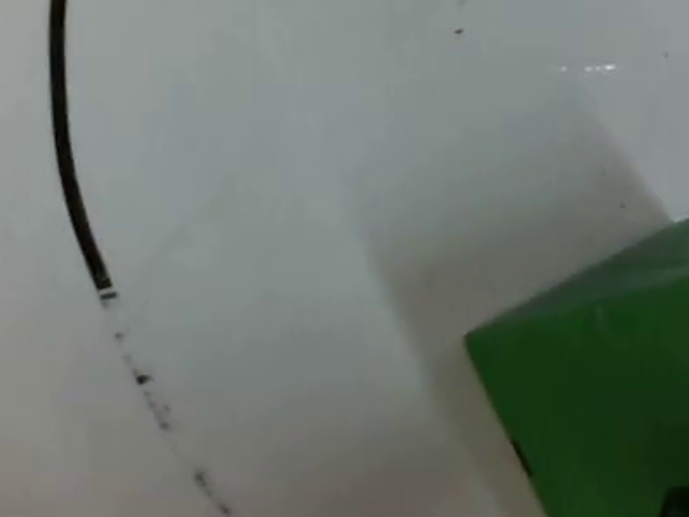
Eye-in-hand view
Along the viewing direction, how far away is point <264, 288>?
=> About 15.6 cm.
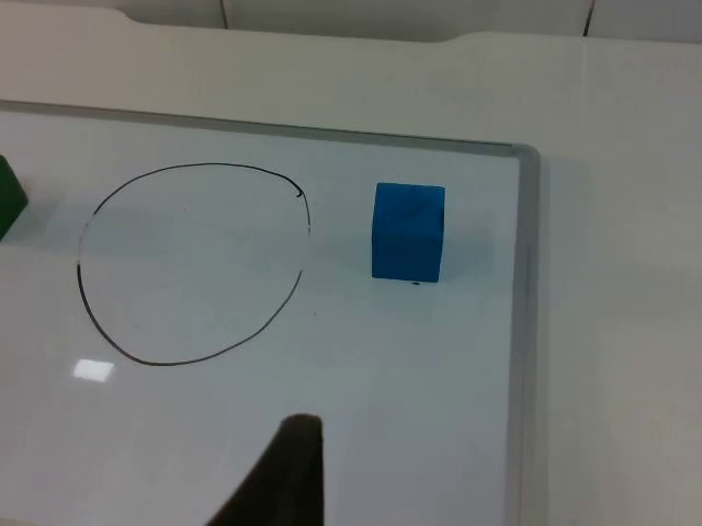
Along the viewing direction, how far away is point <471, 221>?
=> About 51.9 cm.
